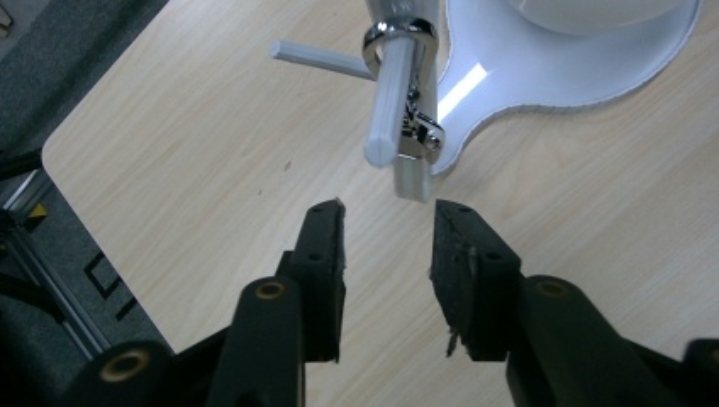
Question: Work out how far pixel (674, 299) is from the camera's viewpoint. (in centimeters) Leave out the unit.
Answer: 25.1

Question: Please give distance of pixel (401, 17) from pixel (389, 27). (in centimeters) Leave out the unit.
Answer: 0.4

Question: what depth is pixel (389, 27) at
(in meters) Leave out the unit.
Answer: 0.109

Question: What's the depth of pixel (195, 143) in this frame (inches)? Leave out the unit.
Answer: 13.2

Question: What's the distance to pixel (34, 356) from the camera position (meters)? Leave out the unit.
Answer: 1.146

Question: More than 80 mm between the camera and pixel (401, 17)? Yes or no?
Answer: yes

